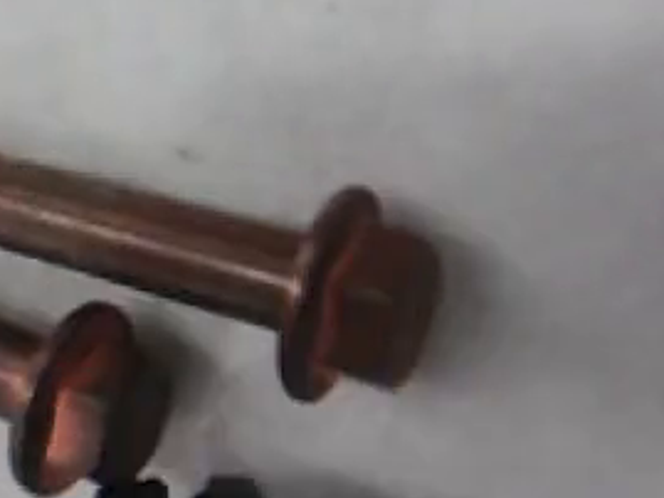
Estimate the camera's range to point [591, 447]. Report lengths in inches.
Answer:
4.6 in
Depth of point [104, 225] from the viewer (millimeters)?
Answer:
110 mm
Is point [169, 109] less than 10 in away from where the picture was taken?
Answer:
yes
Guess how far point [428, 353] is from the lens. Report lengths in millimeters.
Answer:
118 mm
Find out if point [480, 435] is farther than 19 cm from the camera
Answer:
no
